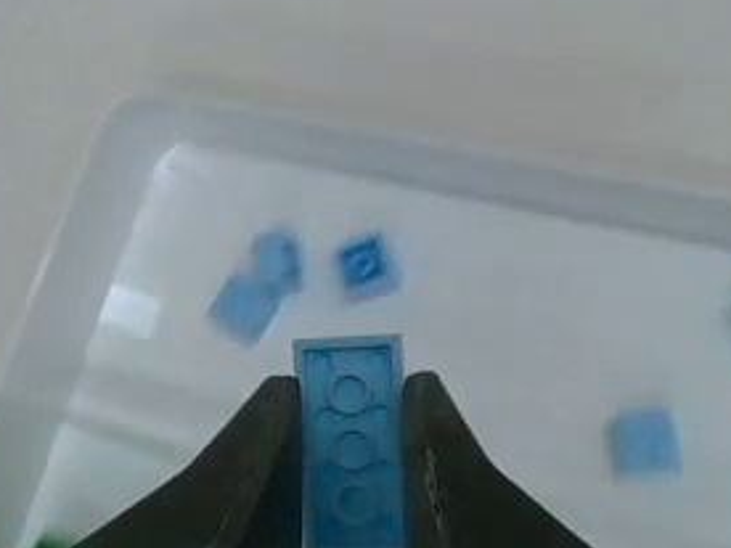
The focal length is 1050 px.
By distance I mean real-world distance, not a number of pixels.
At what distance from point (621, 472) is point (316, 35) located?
0.591 feet

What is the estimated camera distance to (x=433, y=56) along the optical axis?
13.71 inches

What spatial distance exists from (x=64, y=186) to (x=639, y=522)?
228 millimetres

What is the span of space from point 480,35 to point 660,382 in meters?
0.130

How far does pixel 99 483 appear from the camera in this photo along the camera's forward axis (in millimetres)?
336

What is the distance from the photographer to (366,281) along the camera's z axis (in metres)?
0.324

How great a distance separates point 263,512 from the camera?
0.336 feet

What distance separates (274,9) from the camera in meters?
0.374

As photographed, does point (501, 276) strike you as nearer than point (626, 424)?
No

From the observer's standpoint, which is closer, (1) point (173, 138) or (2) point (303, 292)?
(2) point (303, 292)

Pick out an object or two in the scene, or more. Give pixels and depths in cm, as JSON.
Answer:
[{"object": "light blue plate", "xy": [348, 446], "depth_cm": 14.8}]

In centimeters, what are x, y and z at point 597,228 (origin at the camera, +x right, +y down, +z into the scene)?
(6.9, -1.3, 31.1)

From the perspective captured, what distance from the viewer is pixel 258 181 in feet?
1.153

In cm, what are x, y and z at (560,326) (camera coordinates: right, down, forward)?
(5.7, 1.5, 30.6)

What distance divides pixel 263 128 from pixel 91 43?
0.104 metres

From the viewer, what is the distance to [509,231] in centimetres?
31.9

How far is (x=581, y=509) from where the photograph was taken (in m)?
0.289

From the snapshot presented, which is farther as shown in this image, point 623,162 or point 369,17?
point 369,17
